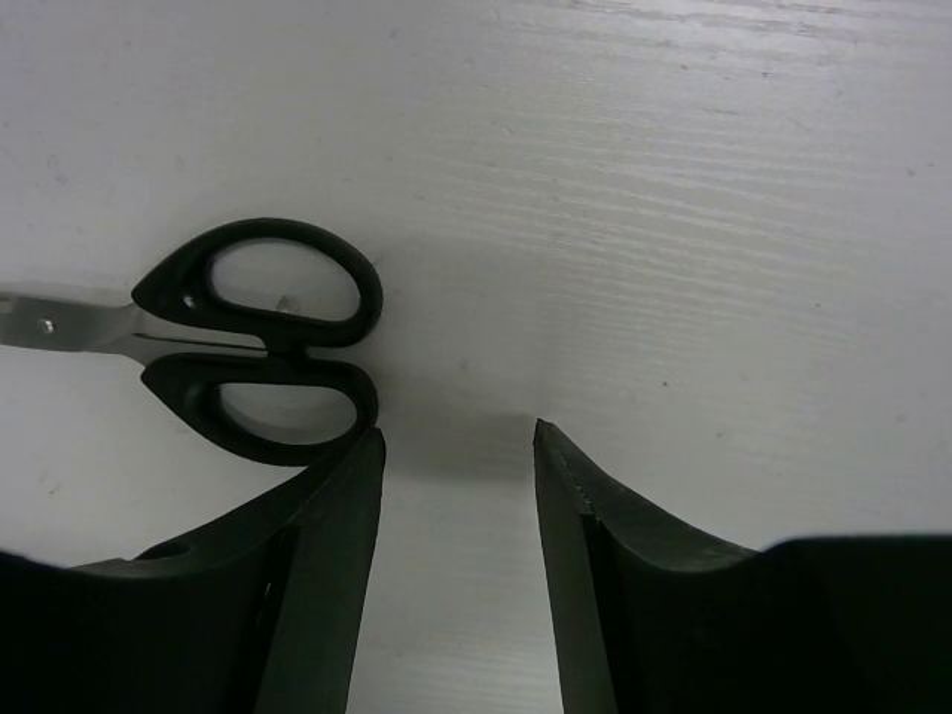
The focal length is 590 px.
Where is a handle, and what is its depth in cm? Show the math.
Position in the image: (180, 293)
Edge pixels: (172, 252), (380, 314)
Size in pixels = √((380 − 172)² + (314 − 252)²) = 217 px
Actual size ≈ 5.3 cm
Distance from the camera = focal length × actual size / size in pixels = 590 × 5.3 / 217 = 14.4 cm
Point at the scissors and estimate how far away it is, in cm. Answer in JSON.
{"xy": [197, 342], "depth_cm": 15.1}
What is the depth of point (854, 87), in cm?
12.7
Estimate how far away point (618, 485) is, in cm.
10.1
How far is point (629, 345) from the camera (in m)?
0.149
